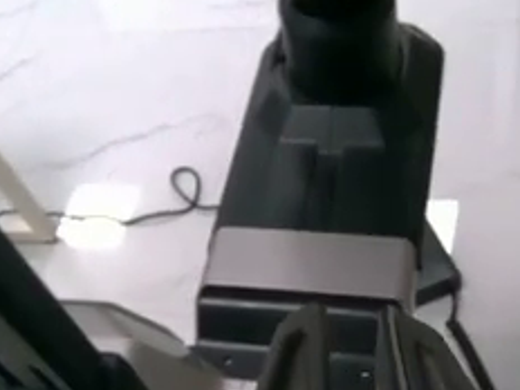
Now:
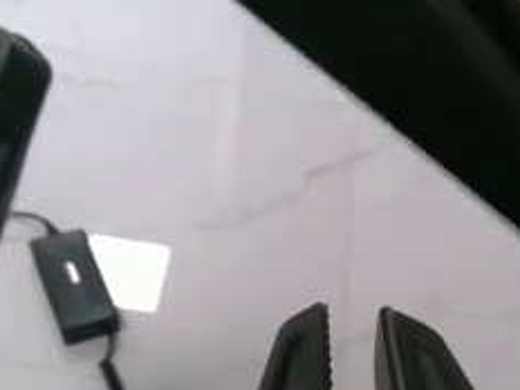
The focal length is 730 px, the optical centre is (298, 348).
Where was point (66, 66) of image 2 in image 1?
hidden
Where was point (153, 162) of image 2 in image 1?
[469, 118]
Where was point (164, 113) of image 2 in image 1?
[473, 66]
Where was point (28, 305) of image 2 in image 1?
hidden
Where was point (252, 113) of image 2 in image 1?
out of view
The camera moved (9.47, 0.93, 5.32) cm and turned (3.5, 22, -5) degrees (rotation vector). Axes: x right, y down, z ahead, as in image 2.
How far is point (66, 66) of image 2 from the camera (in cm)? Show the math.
In image 1: hidden, so can't triangulate
Estimated depth: about 160.1 cm
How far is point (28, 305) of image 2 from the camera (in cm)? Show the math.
In image 1: hidden, so can't triangulate
Estimated depth: about 125.9 cm
